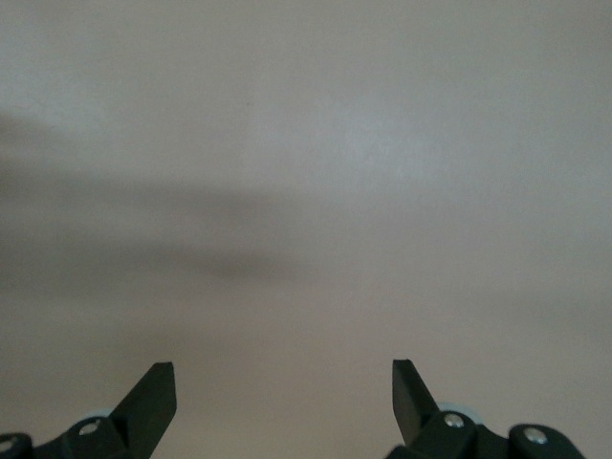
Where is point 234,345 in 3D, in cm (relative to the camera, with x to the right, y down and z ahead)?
(-10.2, 15.9, 51.2)

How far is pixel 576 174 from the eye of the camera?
483mm

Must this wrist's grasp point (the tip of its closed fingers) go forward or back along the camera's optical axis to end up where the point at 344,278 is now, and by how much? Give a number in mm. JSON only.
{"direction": "forward", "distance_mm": 336}

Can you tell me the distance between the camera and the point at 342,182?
0.477m

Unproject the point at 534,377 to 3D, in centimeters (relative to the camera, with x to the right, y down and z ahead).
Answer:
(32.7, 21.2, 53.1)

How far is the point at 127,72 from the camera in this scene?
0.448 m

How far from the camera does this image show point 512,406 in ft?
1.766

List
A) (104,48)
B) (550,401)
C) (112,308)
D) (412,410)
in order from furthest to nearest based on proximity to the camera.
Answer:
(550,401)
(112,308)
(104,48)
(412,410)

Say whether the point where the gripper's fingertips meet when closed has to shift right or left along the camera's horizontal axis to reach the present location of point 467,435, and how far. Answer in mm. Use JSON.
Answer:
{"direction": "right", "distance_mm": 53}

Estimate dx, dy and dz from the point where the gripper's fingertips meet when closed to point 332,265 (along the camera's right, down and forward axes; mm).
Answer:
(43, -14, 332)

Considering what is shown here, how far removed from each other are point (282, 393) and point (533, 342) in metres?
0.364

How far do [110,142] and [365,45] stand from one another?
0.339m

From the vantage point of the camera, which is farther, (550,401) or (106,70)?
(550,401)

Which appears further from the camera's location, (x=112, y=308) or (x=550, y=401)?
(x=550, y=401)

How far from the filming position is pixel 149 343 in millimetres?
507

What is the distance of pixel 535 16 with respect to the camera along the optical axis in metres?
0.449

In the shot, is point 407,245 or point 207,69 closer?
point 207,69

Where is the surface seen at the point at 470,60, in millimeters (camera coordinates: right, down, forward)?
(201, -211, 455)

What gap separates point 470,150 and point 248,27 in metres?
0.317

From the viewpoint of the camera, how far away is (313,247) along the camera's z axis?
1.611 feet

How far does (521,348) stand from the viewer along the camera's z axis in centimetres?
52.3

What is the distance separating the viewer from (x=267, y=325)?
1.668 feet

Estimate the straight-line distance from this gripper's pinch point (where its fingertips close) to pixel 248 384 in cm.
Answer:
39.9

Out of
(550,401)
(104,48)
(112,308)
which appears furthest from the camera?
(550,401)

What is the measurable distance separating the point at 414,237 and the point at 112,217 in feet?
1.302

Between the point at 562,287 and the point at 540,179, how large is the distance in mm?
156

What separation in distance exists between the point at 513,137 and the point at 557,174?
3.13 inches
